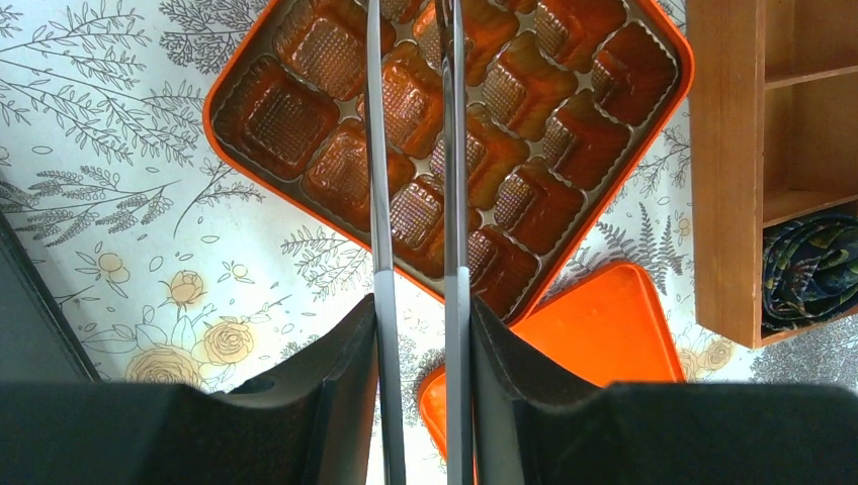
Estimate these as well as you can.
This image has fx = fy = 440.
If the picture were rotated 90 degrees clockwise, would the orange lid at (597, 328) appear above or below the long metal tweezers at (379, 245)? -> below
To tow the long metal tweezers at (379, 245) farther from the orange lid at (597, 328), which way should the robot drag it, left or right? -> left
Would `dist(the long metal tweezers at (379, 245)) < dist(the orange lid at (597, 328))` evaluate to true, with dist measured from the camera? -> yes
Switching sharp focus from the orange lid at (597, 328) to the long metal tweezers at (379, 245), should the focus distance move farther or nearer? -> nearer
